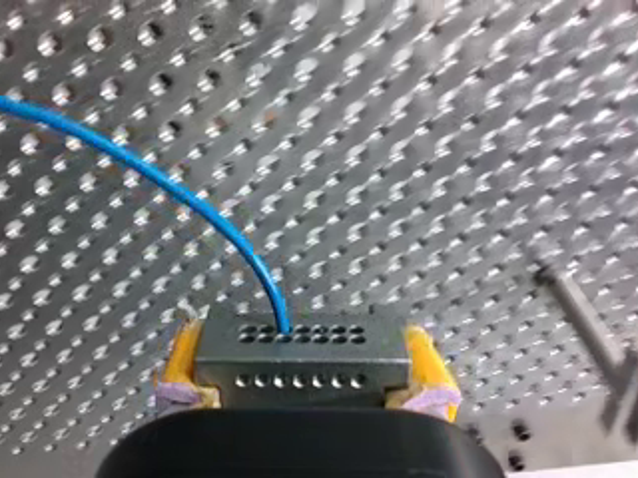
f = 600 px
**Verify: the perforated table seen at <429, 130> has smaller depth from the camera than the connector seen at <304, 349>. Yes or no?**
no

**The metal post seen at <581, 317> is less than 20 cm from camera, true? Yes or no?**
no

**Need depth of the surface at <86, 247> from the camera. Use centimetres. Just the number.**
28.6

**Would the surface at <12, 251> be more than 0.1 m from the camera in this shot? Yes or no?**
yes

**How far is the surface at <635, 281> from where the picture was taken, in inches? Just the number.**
12.7

